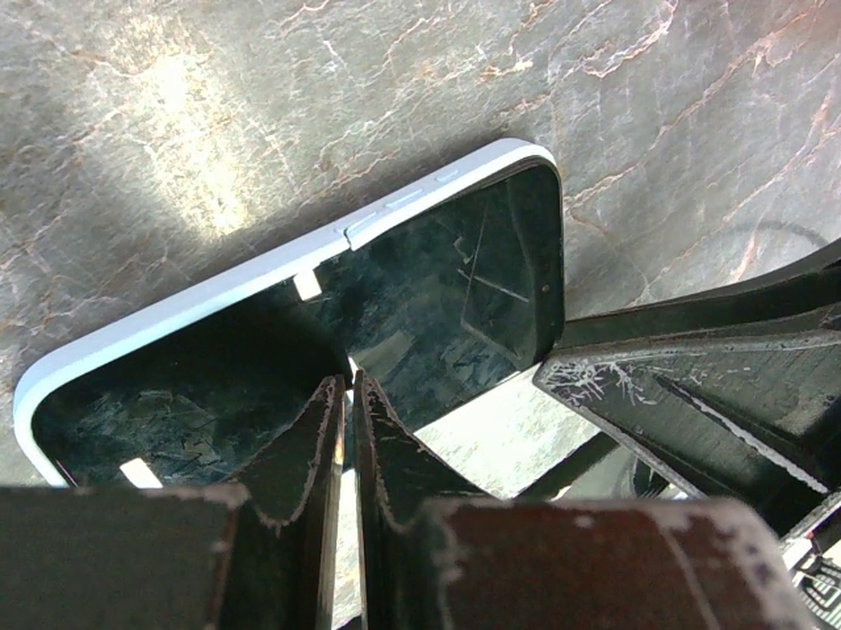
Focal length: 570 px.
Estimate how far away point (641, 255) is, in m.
0.229
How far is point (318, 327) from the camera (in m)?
0.145
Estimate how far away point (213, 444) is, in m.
0.144
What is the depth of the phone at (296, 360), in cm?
15.1
